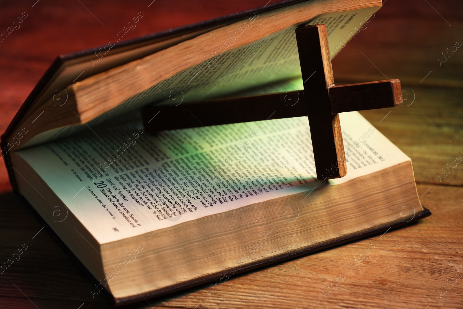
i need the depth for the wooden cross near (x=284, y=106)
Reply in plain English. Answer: The camera is 0.442 m from the wooden cross near (x=284, y=106).
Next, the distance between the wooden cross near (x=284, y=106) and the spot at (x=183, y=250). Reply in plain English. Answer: Roughly 0.115 m.
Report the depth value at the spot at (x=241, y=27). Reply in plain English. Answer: About 0.399 m.
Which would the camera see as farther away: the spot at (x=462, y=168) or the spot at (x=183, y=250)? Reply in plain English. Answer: I think the spot at (x=462, y=168).
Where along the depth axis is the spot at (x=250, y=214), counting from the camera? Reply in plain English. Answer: The depth is 0.419 m.
